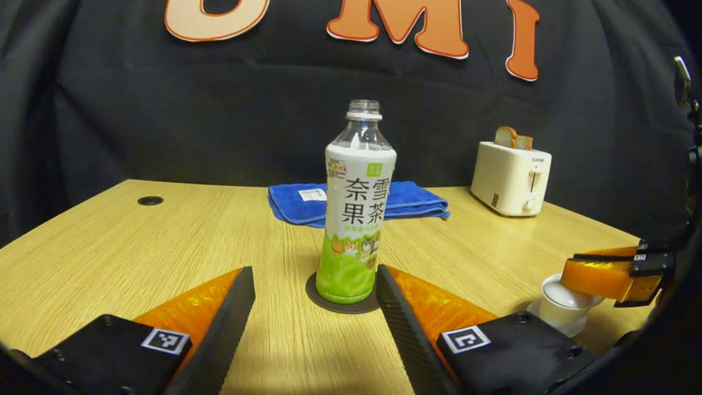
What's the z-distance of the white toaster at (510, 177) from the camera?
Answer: 46.3 centimeters
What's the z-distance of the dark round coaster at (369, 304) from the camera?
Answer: 23.1 centimeters
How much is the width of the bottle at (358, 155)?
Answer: 5.1 centimeters
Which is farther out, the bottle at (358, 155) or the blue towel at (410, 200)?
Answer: the blue towel
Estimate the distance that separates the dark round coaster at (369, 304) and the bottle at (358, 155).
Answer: 17.6 centimeters
